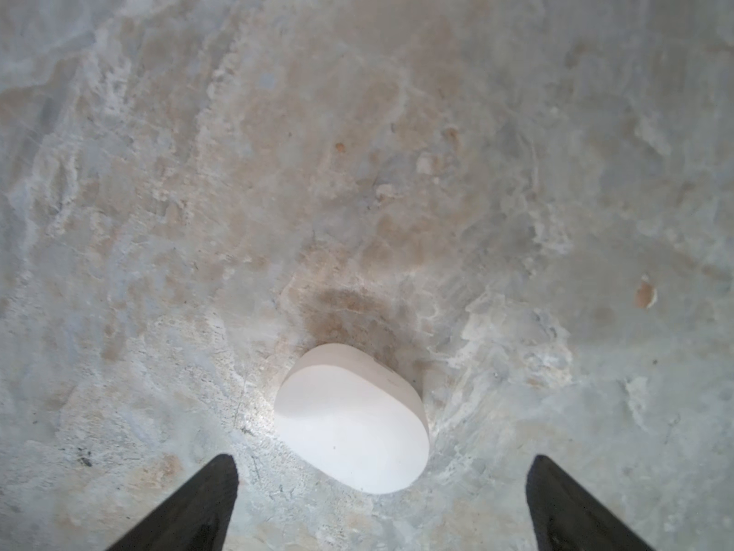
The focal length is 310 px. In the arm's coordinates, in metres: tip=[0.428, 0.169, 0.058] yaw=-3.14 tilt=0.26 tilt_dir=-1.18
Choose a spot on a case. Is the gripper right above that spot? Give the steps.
Case: at (353, 419)
Going straight down, the gripper lands at: (376, 438)
Gap right in the picture ≈ -0.008 m
Gap up in the picture ≈ 0.006 m
Picture right, in the arm's axes = (cos(yaw), sin(yaw)) = (cos(-3.14), sin(-3.14)) = (-1.000, -0.002)
Picture up, in the arm's axes = (-sin(yaw), cos(yaw)) = (0.002, -1.000)
Move = gap right * picture right + gap up * picture up = -0.008 * (-1.000, -0.002) + 0.006 * (0.002, -1.000) = (0.008, -0.006) m
New position = tip + move = (0.428, 0.169) + (0.008, -0.006) = (0.436, 0.163) m
Length of the move = sqrt(0.008^2 + (-0.006)^2) = 0.010 m
Lined up (within 0.02 m)? 0.010 < 0.02, so yes
